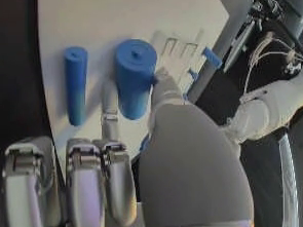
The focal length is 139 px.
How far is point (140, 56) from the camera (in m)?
0.104
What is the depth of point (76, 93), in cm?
8.6
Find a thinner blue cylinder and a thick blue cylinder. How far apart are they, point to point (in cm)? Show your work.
Thinner blue cylinder: pixel (75, 84), depth ≈ 8.1 cm
Thick blue cylinder: pixel (135, 73), depth ≈ 10.2 cm
Difference in the image plane ≈ 3.9 cm
Depth difference = 10.2 - 8.1 = 2.1 cm
Distance = sqrt(difference in the image plane^2 + depth difference^2) = sqrt(3.9^2 + 2.1^2) = 4.4 cm
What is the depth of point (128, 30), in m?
0.104
